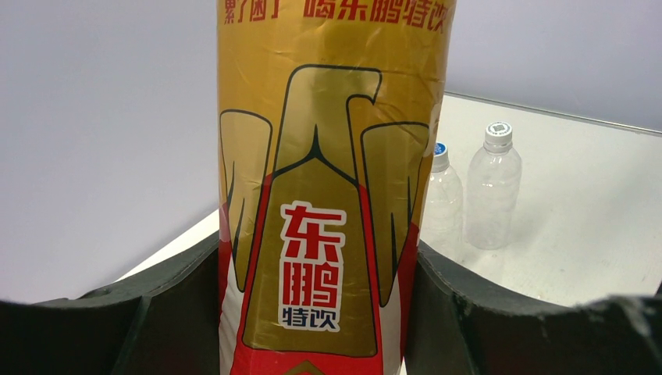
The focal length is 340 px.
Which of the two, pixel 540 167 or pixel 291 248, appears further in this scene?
pixel 540 167

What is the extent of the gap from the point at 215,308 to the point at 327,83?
7.6cm

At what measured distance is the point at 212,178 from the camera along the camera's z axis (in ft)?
2.437

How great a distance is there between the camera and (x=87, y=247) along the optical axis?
0.620 m

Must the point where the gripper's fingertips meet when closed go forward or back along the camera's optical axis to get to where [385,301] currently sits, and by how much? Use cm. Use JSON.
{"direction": "back", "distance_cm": 5.7}

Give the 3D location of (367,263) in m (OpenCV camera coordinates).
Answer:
(0.010, 0.019, 0.087)

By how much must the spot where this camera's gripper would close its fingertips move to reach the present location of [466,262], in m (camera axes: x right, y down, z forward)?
(0.215, 0.091, 0.366)

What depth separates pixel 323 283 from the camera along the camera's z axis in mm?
87

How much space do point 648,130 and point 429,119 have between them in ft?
2.620

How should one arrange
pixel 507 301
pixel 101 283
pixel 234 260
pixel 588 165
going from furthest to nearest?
pixel 101 283, pixel 588 165, pixel 234 260, pixel 507 301

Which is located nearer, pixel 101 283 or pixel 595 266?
pixel 595 266

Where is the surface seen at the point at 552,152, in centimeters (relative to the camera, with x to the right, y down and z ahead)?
(42.9, -7.5, 64.4)

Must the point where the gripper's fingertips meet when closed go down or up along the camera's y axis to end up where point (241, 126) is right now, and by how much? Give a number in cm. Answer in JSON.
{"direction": "up", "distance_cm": 3.3}

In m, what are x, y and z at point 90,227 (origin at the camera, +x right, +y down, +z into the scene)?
(-0.438, 0.066, 0.612)

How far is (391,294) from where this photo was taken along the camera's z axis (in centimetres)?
9.3

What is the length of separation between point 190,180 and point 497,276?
23.52 inches

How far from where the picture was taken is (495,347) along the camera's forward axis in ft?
0.175

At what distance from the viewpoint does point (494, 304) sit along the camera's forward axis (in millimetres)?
64

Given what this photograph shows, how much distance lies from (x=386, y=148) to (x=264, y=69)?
34 millimetres

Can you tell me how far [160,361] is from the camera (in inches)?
2.85

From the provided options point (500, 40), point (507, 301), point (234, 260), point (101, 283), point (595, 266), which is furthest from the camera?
point (500, 40)

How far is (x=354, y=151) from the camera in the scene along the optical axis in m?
0.079

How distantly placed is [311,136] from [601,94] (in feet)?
2.822

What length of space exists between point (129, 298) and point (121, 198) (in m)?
0.661

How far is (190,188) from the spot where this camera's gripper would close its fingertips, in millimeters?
637

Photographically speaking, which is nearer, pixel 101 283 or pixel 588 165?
pixel 588 165

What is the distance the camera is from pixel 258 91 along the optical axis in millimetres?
79
